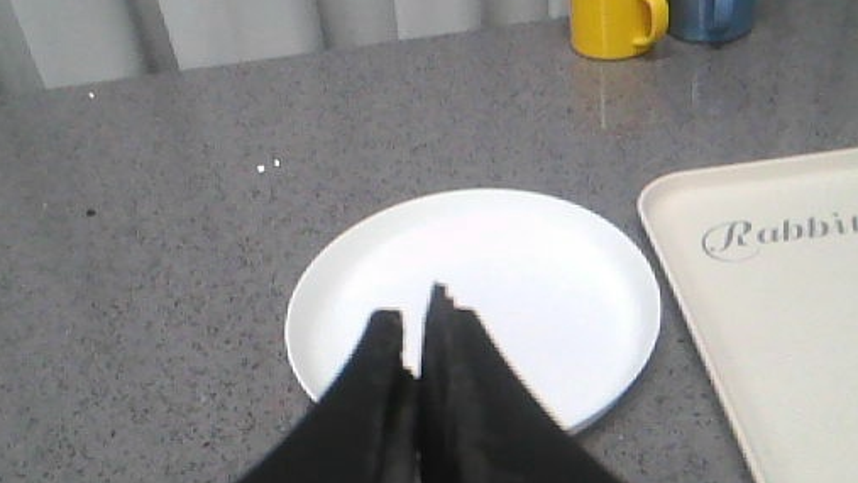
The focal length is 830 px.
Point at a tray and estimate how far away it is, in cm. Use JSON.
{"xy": [816, 272], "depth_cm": 41.8}
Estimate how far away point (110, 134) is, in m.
0.652
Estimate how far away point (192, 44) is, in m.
0.712
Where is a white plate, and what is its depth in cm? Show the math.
Pixel: (559, 285)
Edge pixels: (299, 281), (659, 323)
Span in pixels = sqrt((659 - 299)^2 + (323 - 281)^2) = 362 px
Actual span ≈ 18.4 cm
Distance from the camera = focal length * actual span / span in pixels = 830 * 18.4 / 362 = 42.2 cm
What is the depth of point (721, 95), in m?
0.580
